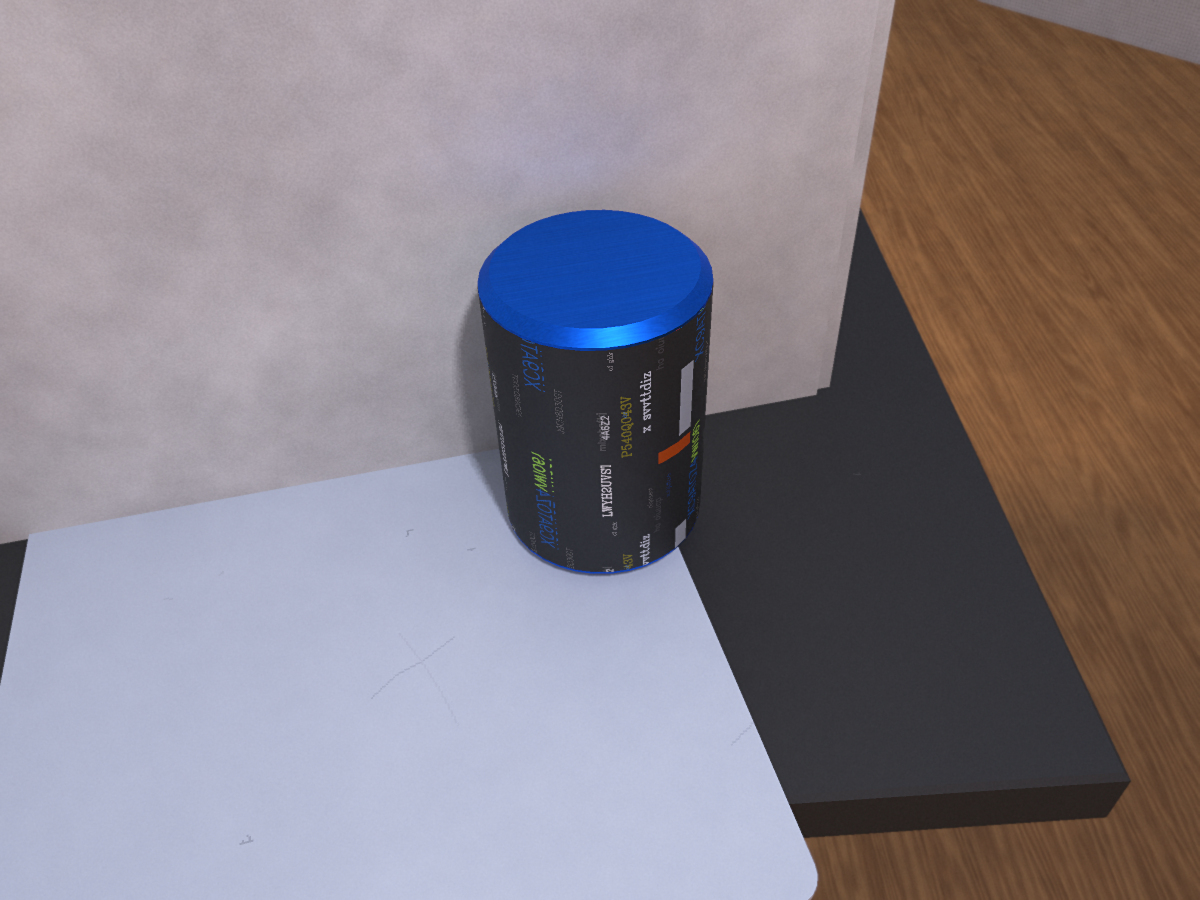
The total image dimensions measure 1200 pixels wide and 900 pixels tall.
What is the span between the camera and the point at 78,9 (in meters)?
0.27

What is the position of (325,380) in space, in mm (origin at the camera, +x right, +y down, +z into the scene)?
(-101, -26, 372)

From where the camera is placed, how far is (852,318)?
1.563 feet

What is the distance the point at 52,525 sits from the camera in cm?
38.7

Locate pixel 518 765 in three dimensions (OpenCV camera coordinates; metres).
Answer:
(-0.025, 0.098, 0.312)

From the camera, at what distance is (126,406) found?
1.178 ft

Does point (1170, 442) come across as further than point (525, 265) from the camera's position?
Yes

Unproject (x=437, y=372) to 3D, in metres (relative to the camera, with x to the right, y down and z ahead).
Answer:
(-0.061, -0.029, 0.381)

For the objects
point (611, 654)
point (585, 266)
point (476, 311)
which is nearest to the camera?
point (585, 266)

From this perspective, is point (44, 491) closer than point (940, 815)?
No

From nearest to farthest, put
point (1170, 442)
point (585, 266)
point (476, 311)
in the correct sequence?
point (585, 266)
point (476, 311)
point (1170, 442)

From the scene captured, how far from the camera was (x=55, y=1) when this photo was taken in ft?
0.88

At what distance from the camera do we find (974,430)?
5.427ft

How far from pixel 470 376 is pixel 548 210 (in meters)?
0.07

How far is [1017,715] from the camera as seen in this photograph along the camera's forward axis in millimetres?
322

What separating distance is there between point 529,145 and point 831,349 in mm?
166

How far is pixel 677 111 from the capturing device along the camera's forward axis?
0.33 meters

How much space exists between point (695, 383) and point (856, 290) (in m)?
0.20

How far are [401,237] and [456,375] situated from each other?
63 millimetres

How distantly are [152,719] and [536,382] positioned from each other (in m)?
0.17

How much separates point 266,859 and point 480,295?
17.8 centimetres

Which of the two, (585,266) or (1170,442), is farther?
(1170,442)

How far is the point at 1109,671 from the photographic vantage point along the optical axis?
1.32 meters
